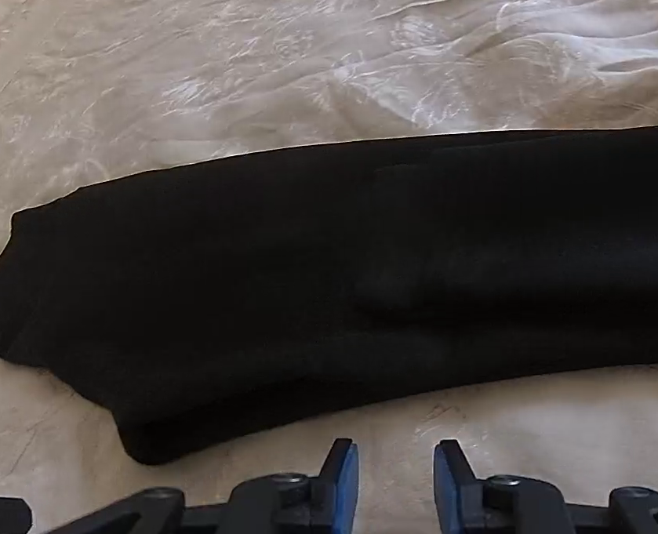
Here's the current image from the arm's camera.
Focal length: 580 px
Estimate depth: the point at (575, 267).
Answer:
It's about 23.5 cm away.
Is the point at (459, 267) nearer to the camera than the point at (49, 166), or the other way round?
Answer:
The nearer one is the point at (459, 267).
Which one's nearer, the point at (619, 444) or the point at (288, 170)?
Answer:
The point at (619, 444) is nearer the lens.
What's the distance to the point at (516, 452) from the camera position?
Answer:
21.2 cm, roughly.
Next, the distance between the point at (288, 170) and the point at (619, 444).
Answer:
I get 24.0 cm.
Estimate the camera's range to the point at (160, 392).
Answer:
29.0 cm, roughly.
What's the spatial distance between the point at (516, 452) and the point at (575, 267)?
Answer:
Roughly 8.3 cm in a straight line.
